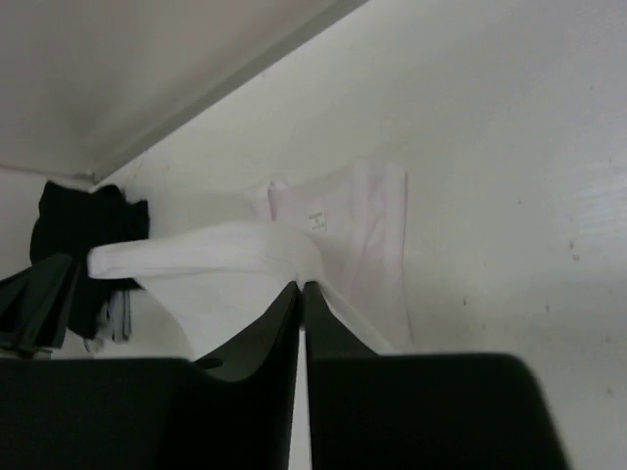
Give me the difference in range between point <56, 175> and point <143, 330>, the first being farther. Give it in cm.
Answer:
20.2
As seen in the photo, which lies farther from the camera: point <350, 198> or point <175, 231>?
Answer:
point <175, 231>
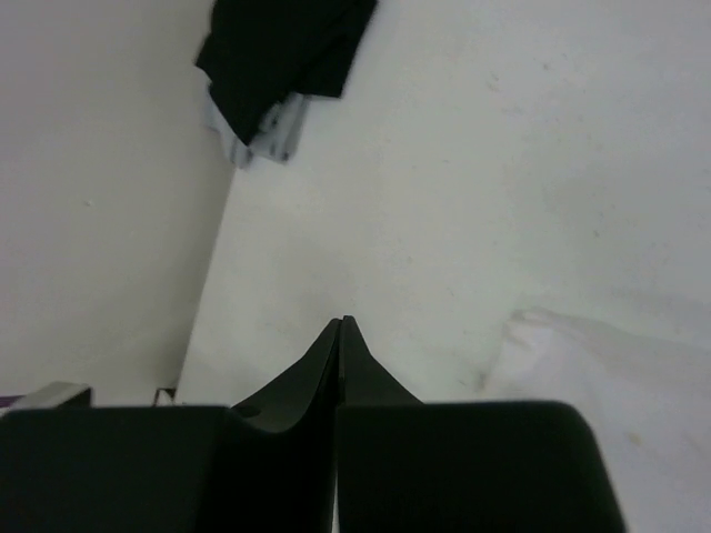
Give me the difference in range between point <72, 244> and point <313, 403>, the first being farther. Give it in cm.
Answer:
53.3
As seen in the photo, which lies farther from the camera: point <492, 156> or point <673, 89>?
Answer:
point <492, 156>
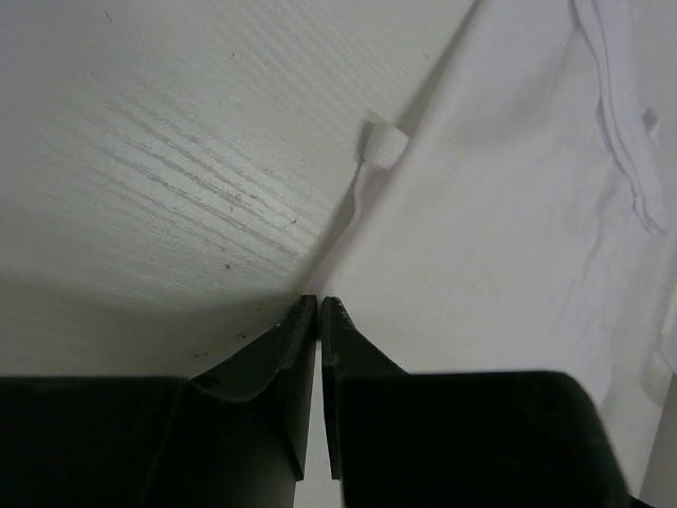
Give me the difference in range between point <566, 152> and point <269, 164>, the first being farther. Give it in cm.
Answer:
13.0
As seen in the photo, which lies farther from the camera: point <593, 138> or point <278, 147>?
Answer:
point <593, 138>
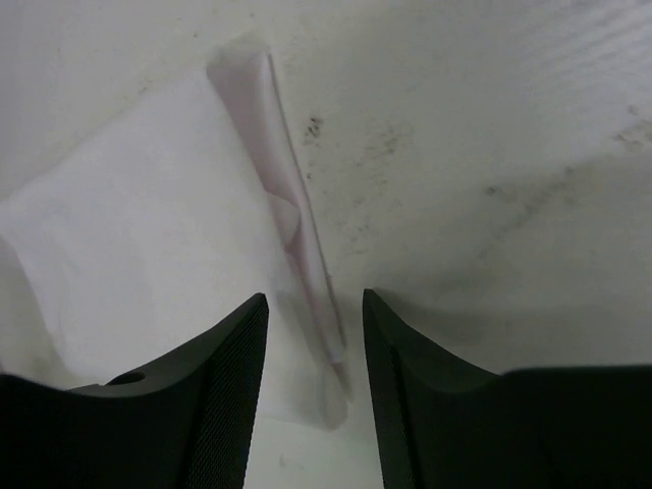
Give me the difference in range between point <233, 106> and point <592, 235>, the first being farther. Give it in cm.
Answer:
6.7
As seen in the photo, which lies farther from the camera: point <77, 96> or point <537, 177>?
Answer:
point <77, 96>
